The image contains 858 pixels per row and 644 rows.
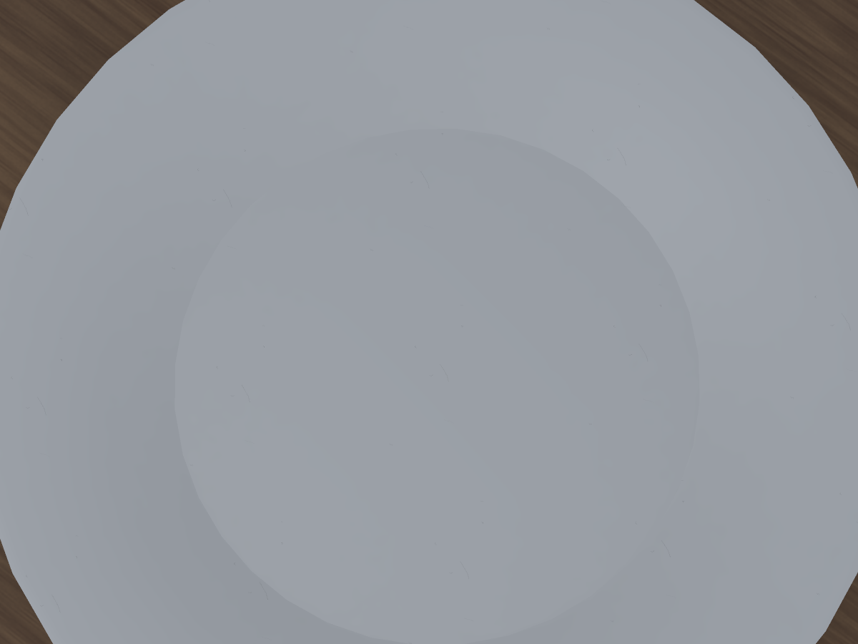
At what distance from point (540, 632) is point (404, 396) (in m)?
0.07

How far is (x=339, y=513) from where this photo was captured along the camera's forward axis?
1002 millimetres

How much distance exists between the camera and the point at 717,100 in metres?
1.01

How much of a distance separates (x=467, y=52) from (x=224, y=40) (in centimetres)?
6.2

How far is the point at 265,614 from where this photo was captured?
99.5 centimetres

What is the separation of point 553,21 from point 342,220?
7.4 centimetres

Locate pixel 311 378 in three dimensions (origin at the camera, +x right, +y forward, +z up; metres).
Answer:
(-0.030, 1.009, -0.014)

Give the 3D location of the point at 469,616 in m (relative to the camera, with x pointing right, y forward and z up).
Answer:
(0.010, 0.995, -0.074)

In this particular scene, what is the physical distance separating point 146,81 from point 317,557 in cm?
12.9

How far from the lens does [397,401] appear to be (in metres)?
1.01

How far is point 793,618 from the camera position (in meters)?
0.98

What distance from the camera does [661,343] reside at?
1.01m

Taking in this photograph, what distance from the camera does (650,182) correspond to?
3.327 feet

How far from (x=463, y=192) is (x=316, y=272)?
0.04 metres

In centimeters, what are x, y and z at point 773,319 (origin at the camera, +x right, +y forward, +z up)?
(8.7, 100.2, 0.1)

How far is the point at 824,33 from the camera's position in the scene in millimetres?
1028

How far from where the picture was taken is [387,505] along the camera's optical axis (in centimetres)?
100.2

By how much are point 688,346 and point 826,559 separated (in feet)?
0.22
